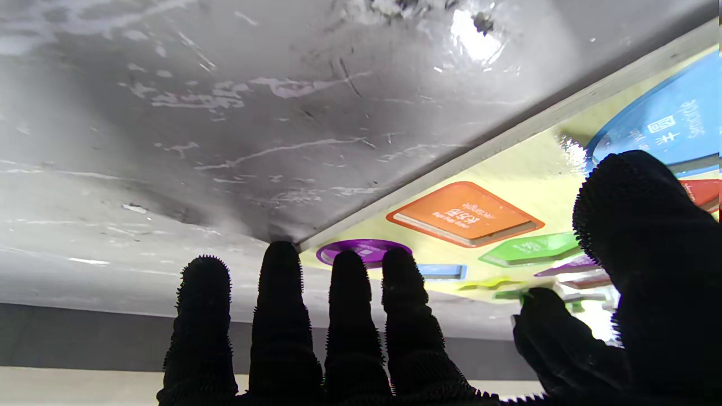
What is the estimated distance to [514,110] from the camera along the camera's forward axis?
77 millimetres

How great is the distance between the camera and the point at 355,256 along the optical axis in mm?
128

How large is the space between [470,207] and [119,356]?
0.421 m

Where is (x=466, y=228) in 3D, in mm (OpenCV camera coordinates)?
(41, 8, 115)

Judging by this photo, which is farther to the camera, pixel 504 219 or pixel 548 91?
pixel 504 219

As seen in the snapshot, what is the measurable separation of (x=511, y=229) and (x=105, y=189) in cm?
15.0

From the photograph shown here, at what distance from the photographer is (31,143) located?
87 millimetres

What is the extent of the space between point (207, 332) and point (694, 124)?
132 millimetres

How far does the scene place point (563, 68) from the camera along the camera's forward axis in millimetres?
65

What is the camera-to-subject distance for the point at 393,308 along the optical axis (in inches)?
4.54

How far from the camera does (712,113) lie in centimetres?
6.3

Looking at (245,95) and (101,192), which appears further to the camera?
(101,192)

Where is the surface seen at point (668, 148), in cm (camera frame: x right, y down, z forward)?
(7.4, -1.4, 7.2)

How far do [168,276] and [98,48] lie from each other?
20.0cm

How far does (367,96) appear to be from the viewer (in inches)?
2.85

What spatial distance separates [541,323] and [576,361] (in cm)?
3.1

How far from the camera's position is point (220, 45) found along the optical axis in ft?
0.199

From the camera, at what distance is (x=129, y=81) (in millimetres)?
68

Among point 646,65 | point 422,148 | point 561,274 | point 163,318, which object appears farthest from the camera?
point 163,318

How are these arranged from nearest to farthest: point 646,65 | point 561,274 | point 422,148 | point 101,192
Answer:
point 646,65 → point 422,148 → point 101,192 → point 561,274

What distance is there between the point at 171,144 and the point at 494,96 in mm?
87

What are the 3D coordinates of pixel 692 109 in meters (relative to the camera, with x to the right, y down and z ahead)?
(0.070, -0.020, 0.063)

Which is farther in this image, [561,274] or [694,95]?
[561,274]
